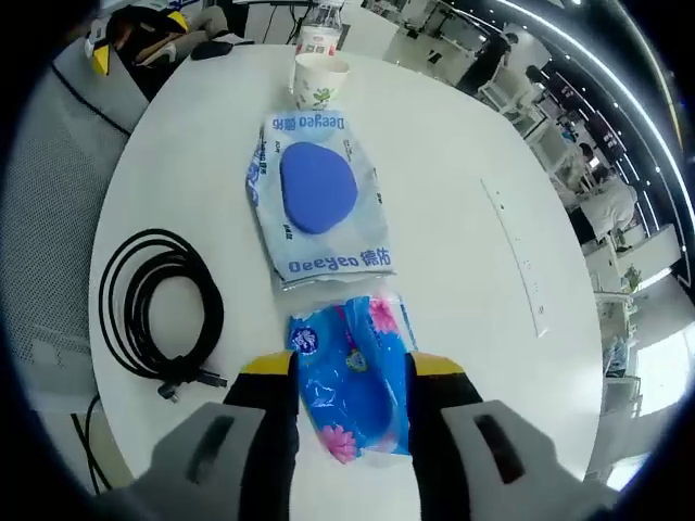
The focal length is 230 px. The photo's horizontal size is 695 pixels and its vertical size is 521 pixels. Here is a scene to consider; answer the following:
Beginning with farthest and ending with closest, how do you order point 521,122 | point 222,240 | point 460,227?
point 521,122 > point 460,227 > point 222,240

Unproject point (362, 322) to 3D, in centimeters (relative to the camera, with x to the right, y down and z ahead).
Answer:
(0.7, 4.4, 14.8)

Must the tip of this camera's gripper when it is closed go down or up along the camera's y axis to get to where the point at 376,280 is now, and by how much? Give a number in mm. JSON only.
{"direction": "up", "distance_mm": 32}

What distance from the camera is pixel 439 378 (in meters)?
0.08

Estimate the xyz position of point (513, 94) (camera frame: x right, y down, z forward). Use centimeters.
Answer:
(182.8, -182.4, 160.8)

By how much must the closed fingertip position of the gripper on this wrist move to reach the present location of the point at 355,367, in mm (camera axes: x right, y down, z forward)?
(-8, 27, 28)

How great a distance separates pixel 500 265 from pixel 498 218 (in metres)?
0.10

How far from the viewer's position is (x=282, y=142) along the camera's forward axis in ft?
0.75

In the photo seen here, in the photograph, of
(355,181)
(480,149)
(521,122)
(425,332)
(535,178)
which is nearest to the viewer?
(425,332)

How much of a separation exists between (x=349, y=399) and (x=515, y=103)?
3030 millimetres

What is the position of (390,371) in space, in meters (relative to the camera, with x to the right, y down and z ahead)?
(0.028, 0.082, 0.146)

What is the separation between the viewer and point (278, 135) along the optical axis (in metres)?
0.23

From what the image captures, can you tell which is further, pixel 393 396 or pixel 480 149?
pixel 480 149

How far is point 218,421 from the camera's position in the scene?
0.05 metres

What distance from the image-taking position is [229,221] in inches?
7.43

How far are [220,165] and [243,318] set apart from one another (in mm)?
164

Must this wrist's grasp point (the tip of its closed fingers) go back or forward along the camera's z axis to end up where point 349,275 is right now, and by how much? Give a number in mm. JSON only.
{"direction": "forward", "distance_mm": 56}

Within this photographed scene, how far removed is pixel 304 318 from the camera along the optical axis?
0.534 ft

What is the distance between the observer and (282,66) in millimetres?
320

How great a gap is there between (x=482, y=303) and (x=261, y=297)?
249 mm

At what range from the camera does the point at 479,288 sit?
255mm

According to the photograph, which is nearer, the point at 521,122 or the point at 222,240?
the point at 222,240

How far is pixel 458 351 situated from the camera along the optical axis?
213 millimetres

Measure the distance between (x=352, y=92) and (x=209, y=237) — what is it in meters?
0.35

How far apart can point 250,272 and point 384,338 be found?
120 millimetres

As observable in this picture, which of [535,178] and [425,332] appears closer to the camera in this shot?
[425,332]

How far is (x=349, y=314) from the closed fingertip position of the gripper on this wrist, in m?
0.03
